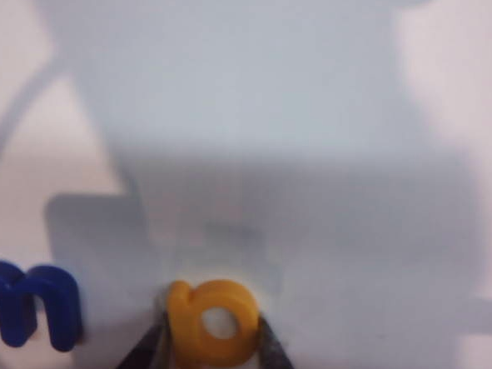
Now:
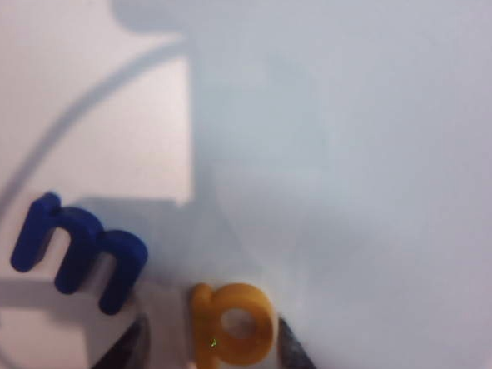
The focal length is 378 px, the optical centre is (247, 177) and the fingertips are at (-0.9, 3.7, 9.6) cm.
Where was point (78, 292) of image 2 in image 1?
[29, 341]
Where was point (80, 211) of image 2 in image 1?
out of view
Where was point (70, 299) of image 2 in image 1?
[25, 349]
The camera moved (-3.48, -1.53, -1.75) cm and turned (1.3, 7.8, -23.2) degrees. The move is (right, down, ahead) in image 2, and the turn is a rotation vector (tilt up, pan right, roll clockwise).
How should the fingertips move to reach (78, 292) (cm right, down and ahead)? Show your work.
In image 1: (29, 341)
Lens distortion: small
Corrected for the turn = (29, 341) rotated by (-1.3, -7.8, 23.2) degrees = (-104, 247)
Shift in x = -104 - 78 = -182 px
Pixels from centre = -104 - 247 = -351 px
Depth = (focal length * move right - pixels from centre * move ahead) / shift = (378 * (-3.48) - (-351) * (-1.75)) / (-182) = (-1315.44 - 614.25) / (-182) = -1929.69 / (-182) = 10.6 cm
Right of the camera = (x - centre x) * depth / focal length = (78 - 247) * 10.6 / 378 = -4.7 cm
Down from the camera = (y - centre y) * depth / focal length = (292 - 177) * 10.6 / 378 = 3.2 cm
From the fingertips = (right, down, depth) - fingertips = (-4.7, 3.2, 10.6) - (-0.9, 3.7, 9.6) = (-3.8, -0.5, 1.0) cm
Would closing now pinch that exact spot? maybe
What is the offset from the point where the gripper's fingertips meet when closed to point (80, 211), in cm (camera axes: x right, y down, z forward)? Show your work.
In image 1: out of view, so can't triangulate
Depth by eye ~ 10.2 cm
Right of the camera = (x - centre x) * depth / focal length = (80 - 247) * 10.2 / 378 = -4.5 cm
Down from the camera = (y - centre y) * depth / focal length = (211 - 177) * 10.2 / 378 = 0.9 cm
From the fingertips = (right, down, depth) - fingertips = (-4.5, 0.9, 10.2) - (-0.9, 3.7, 9.6) = (-3.6, -2.8, 0.6) cm
Would closing now pinch that exact spot? no
